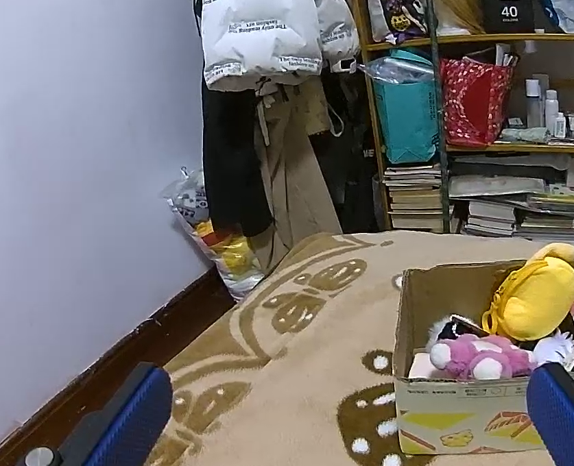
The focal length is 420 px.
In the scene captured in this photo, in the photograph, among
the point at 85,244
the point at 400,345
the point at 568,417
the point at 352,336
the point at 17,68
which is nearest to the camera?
the point at 568,417

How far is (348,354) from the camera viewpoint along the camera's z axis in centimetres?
45.8

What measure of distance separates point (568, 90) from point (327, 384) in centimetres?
121.4

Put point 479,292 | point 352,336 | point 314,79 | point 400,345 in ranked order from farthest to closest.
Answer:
1. point 314,79
2. point 352,336
3. point 479,292
4. point 400,345

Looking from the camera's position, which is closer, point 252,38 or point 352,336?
point 352,336

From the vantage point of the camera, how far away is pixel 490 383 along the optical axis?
0.254 metres

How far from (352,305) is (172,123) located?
1012 mm

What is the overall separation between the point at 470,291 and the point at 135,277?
1.106 m

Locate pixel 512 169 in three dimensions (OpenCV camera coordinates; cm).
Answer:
(67.3, -19.8, 113.7)

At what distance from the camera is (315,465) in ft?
1.111

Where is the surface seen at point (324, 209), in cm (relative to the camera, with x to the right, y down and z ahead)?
(11.5, -7.4, 131.9)

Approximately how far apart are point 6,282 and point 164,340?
583 mm

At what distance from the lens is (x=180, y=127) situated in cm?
134.1

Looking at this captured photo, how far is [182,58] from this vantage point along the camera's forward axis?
1309 mm

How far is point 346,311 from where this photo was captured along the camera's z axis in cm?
53.5

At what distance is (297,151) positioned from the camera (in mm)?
1265

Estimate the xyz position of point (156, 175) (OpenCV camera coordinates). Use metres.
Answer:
(-0.416, -0.180, 1.294)

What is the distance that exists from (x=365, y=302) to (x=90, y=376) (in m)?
0.967

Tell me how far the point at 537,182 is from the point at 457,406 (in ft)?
3.498

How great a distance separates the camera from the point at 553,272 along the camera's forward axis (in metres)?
0.313

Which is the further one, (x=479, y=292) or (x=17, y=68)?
(x=17, y=68)

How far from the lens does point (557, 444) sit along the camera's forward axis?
0.246 ft

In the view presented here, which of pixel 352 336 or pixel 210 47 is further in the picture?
pixel 210 47
